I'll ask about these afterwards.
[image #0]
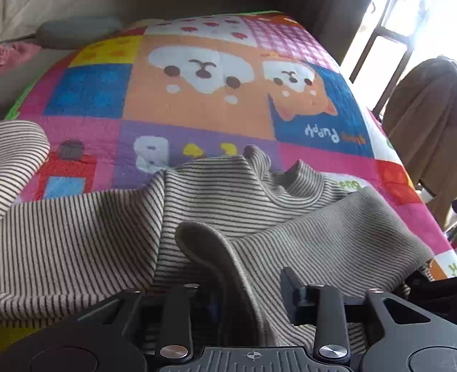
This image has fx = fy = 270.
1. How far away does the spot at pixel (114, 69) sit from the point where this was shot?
30.4 cm
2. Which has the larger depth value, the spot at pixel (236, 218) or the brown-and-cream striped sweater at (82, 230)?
The spot at pixel (236, 218)
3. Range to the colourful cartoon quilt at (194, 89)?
33.0 cm
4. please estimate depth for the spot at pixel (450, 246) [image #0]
31.5 cm
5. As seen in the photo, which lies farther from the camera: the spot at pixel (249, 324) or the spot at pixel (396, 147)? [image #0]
The spot at pixel (396, 147)
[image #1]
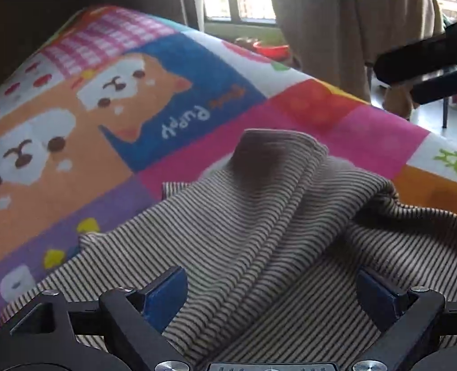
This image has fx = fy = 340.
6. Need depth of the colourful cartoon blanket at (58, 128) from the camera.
35.7 cm
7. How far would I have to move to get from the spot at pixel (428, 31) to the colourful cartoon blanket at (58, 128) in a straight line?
102.2 cm
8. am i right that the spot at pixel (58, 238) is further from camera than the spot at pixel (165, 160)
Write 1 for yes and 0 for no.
0
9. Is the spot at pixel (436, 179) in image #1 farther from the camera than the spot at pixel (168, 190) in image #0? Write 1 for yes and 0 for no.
1
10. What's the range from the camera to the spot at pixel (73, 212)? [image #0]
17.7 cm
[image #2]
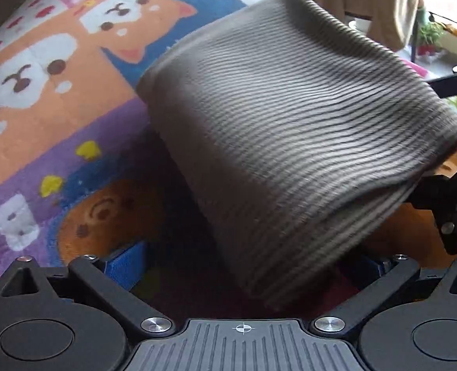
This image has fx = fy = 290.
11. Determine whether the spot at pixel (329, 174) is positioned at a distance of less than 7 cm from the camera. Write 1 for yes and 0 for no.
0
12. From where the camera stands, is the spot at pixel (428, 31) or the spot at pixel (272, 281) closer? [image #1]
The spot at pixel (272, 281)
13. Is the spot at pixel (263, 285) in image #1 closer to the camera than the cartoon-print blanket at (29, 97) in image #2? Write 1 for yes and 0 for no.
1
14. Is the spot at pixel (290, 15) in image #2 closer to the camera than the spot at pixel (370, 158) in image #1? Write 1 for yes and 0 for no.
1
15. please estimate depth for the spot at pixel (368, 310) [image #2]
6.6 cm
